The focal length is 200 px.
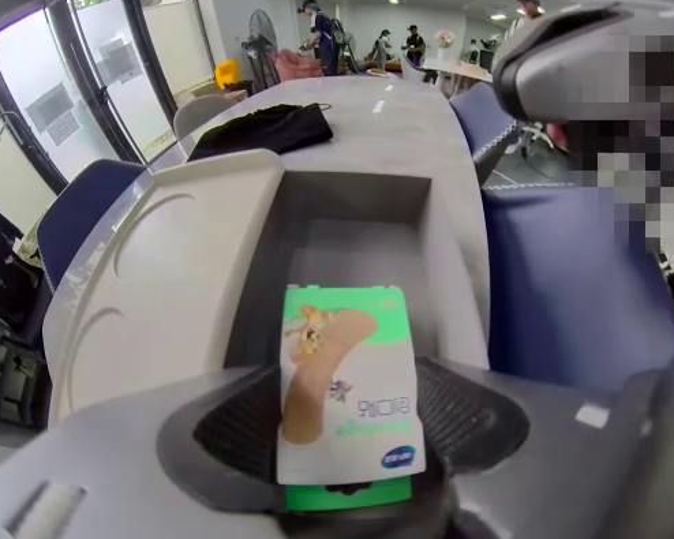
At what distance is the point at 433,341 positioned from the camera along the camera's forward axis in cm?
13.4

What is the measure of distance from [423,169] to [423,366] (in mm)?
248

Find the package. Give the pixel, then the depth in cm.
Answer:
(347, 375), 9.5 cm

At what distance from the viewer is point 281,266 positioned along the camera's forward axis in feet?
0.539

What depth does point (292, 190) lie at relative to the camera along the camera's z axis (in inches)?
6.47

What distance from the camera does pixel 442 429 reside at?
0.064 metres

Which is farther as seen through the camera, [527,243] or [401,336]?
[527,243]

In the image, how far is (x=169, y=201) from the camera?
5.53 inches

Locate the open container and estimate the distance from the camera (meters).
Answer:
(360, 197), 0.167 meters

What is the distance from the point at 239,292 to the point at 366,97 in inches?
23.25

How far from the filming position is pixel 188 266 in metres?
0.104

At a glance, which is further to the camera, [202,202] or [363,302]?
[202,202]

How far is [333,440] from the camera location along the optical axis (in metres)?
0.079

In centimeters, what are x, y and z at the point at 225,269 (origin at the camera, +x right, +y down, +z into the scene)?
(-5.8, 0.0, 10.1)

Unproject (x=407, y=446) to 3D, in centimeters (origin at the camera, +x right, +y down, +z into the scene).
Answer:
(3.2, 8.2, 7.5)

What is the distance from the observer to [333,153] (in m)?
0.278

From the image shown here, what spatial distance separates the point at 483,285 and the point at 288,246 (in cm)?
17.4

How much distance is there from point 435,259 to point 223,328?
0.141m

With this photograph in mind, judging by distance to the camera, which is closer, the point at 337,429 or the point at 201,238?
the point at 337,429
